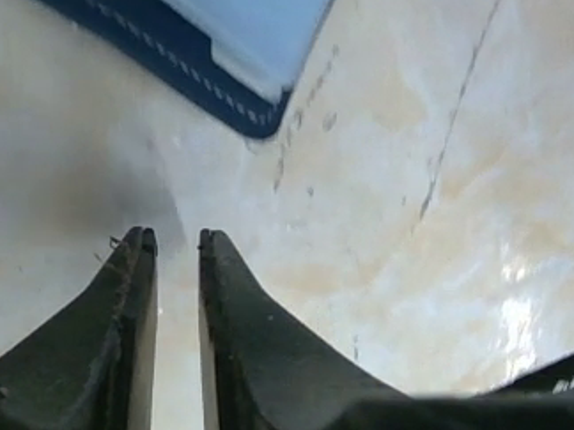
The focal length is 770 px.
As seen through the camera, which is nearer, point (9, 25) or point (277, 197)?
point (9, 25)

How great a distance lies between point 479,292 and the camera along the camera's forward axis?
0.205m

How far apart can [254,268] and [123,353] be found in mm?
78

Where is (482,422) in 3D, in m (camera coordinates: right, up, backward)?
(0.009, -0.009, -0.037)

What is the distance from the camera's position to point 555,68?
186 millimetres

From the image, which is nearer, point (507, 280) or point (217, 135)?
point (217, 135)

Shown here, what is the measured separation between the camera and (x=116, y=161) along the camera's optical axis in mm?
146

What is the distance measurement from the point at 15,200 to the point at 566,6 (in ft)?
0.424

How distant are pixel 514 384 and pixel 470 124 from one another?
83 mm

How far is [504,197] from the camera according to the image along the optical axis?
19.6 centimetres

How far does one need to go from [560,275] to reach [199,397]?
103mm

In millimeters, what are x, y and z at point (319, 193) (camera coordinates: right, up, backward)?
(6, 5, -171)

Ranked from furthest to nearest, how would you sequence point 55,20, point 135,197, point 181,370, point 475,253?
point 475,253
point 181,370
point 135,197
point 55,20

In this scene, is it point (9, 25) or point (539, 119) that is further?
point (539, 119)

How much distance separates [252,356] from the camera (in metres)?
0.095

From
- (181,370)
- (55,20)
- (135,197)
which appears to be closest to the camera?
(55,20)

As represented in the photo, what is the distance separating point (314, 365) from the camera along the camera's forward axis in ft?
0.304

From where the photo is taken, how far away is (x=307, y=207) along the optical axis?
0.171 m

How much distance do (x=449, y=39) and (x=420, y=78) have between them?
0.010 m

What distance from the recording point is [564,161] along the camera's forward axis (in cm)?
20.0

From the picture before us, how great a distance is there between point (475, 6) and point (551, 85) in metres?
0.032

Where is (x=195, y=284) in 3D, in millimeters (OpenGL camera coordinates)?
(-20, -15, -166)

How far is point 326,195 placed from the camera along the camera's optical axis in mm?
172
